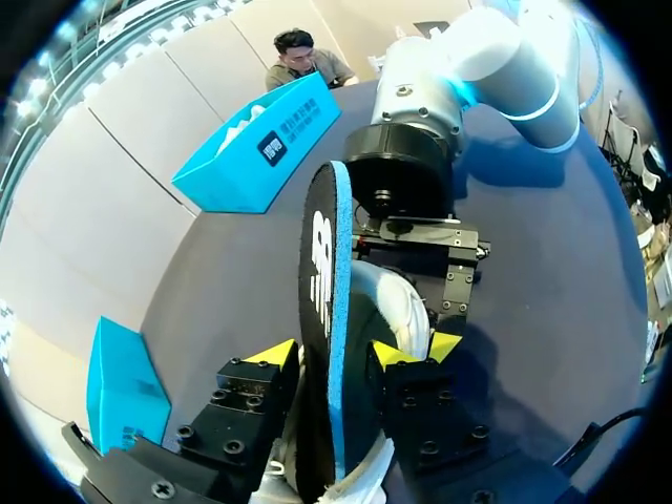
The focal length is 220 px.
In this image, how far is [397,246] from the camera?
17.0cm

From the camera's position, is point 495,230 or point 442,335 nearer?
point 442,335

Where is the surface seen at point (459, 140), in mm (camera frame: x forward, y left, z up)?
(160, -115, 108)

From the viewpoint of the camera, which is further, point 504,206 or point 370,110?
point 370,110

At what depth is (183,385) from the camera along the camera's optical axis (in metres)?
0.263

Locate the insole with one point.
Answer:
[320,273]

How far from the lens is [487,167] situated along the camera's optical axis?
0.780 feet

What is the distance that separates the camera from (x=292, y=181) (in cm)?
40.9

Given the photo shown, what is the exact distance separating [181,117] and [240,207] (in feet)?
5.113

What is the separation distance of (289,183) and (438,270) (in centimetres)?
32.1

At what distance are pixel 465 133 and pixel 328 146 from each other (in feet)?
0.907

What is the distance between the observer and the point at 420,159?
104 millimetres

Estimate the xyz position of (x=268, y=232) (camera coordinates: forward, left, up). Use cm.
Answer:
(35.4, 10.9, 4.0)

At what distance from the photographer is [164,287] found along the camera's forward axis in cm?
45.3

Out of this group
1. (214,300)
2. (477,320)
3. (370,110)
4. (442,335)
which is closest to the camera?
(442,335)

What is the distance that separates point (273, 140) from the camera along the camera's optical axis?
364 millimetres

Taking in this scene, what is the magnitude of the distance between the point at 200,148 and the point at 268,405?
0.650 meters

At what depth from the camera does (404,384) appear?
72 mm
